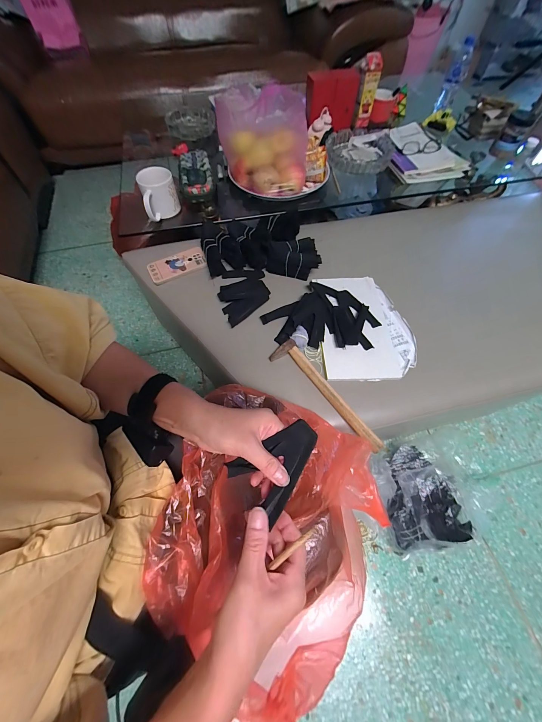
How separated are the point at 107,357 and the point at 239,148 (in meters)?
0.772

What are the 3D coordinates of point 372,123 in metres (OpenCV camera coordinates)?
(0.386, -0.904, 1.022)

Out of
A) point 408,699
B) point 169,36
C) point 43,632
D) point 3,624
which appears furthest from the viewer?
point 169,36

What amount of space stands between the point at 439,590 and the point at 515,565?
234 millimetres

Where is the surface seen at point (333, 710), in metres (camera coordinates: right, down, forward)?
(0.148, 0.820, 0.630)

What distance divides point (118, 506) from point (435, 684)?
894 mm

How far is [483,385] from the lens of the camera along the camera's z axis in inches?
24.31

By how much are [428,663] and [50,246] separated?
2052 mm

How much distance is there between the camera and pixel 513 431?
915 mm

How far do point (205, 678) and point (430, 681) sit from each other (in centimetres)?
81.4

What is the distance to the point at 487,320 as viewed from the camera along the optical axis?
0.845m

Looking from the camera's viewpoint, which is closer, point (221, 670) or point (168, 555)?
point (221, 670)

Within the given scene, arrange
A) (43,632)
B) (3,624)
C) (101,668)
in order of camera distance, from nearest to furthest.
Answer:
(3,624) → (43,632) → (101,668)

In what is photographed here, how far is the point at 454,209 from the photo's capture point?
2.920 feet

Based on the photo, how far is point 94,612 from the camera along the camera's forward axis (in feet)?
0.946

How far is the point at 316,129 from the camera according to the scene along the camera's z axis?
85.1 centimetres

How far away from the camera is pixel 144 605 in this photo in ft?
1.055

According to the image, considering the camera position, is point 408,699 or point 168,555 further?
point 408,699

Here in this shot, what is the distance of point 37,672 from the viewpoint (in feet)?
0.600

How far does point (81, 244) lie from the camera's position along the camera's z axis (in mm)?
1299

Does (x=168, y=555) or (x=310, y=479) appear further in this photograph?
(x=310, y=479)

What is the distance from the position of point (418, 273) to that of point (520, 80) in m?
1.906

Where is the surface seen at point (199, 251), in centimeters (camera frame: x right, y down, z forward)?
(-19.7, -30.4, 74.4)
